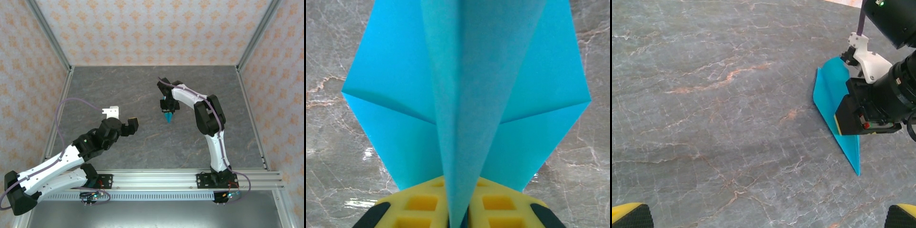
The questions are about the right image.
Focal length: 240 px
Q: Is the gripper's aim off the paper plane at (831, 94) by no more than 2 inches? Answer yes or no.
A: no
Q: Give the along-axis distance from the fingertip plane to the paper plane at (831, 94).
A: 30.3 centimeters
